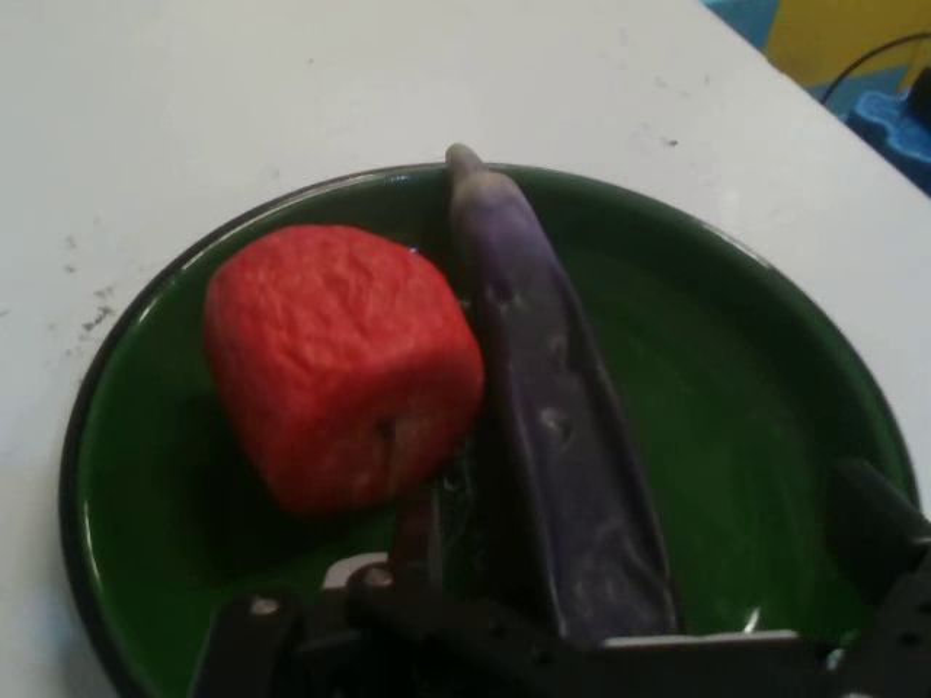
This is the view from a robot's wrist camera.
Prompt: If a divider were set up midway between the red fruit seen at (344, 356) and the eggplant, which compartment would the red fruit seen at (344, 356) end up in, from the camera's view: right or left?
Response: Left.

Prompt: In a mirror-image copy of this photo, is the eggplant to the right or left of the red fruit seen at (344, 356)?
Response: Left.

